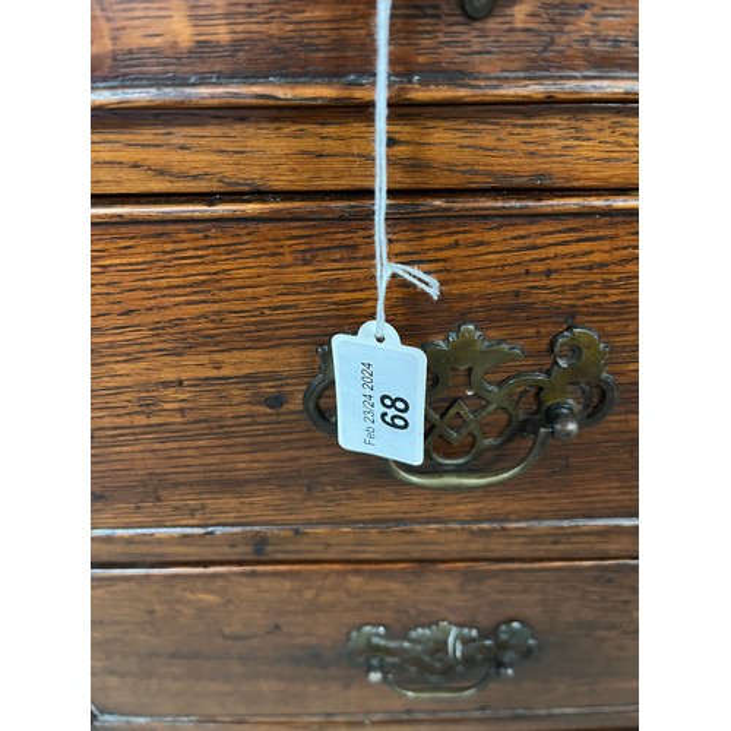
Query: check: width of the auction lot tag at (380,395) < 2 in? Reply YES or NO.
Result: YES
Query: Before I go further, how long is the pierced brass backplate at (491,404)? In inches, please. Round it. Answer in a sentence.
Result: I'd put the pierced brass backplate at (491,404) at 5 in.
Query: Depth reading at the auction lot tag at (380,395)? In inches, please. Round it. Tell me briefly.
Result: About 19 in.
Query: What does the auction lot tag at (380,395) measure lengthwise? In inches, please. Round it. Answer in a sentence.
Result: That's around 2 in.
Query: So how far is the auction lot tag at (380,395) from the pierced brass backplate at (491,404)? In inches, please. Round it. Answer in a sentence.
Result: The distance is about 2 in.
